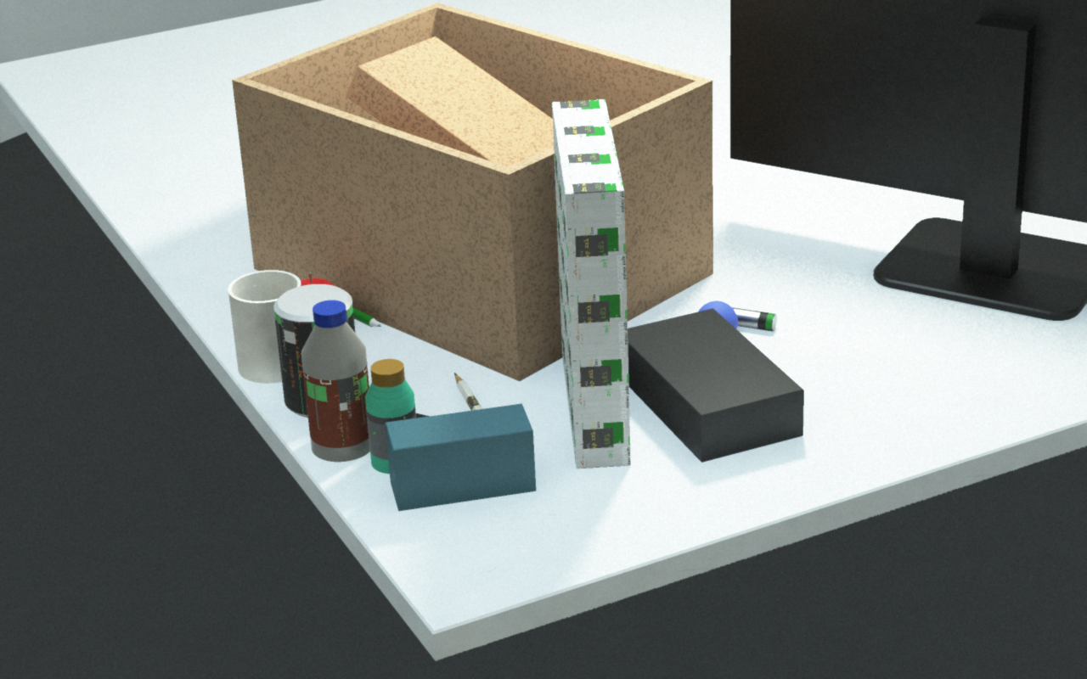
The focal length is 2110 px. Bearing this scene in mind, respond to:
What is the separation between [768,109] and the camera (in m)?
2.271

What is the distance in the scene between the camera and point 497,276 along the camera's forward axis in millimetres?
2018

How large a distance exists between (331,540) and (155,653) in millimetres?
335

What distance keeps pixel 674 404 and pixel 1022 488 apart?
130.6 centimetres

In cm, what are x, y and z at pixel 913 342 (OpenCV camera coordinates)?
(36.7, 0.3, 209.2)

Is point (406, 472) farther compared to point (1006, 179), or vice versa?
point (1006, 179)

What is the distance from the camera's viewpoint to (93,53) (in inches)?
115.13

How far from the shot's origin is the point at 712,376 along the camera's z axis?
1946 millimetres

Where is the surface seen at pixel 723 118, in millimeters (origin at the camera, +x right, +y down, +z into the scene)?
(225, -276, 2625)

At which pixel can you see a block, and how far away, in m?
(460, 457), 1.843 m

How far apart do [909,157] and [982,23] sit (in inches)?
7.22

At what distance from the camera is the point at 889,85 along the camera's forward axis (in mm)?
2186

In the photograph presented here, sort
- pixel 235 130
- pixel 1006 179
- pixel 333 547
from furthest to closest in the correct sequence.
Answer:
pixel 333 547
pixel 235 130
pixel 1006 179

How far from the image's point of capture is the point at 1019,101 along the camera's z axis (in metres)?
2.092

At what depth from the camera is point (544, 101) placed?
2.307 m

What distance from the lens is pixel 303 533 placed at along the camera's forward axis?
3.065 metres

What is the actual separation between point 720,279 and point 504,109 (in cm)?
29.2

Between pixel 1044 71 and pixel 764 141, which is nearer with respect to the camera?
pixel 1044 71
